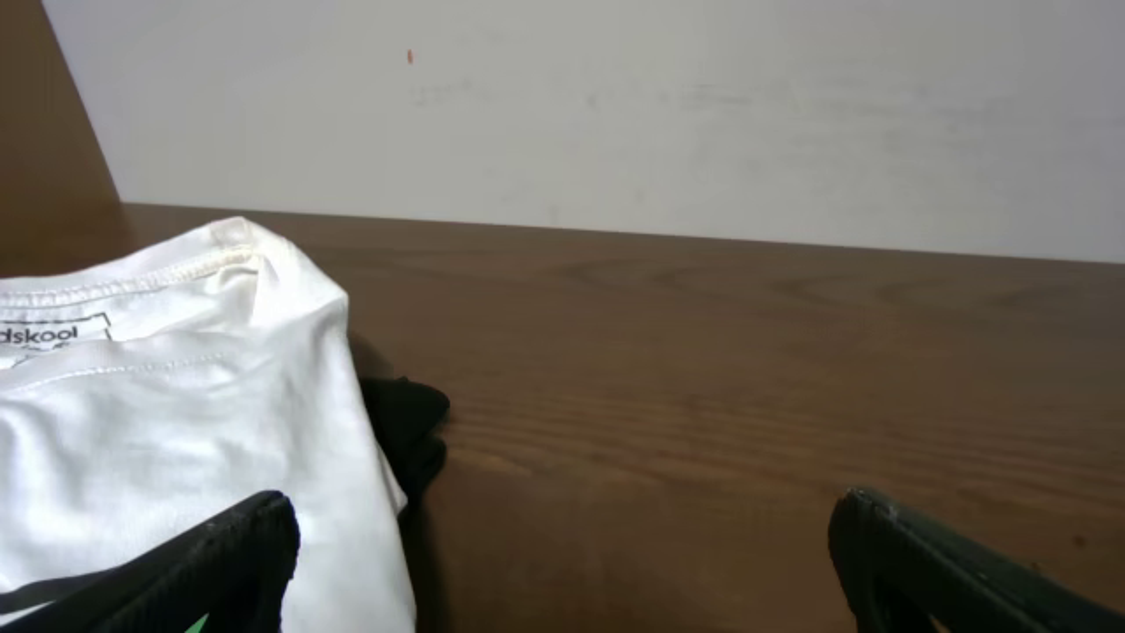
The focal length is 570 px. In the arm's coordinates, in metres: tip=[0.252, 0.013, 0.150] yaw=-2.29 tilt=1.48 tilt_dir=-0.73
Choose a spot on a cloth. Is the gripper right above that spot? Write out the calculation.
Cloth: pixel (181, 403)
Where the gripper would land: below the image
Error right in the image ≈ -0.139 m
Error up in the image ≈ 0.099 m
Image right, in the arm's axes = (cos(yaw), sin(yaw)) = (cos(-2.29), sin(-2.29)) = (-0.659, -0.752)
Image up, in the arm's axes = (-sin(yaw), cos(yaw)) = (0.752, -0.659)
Move = error right × image right + error up × image up = -0.139 × (-0.659, -0.752) + 0.099 × (0.752, -0.659) = (0.166, 0.039) m
New position = tip + move = (0.252, 0.013) + (0.166, 0.039) = (0.418, 0.052) m
Length of the move = √(0.166² + 0.039²) = 0.171 m
Lined up (within 0.02 m)? 0.171 ≥ 0.02, so no
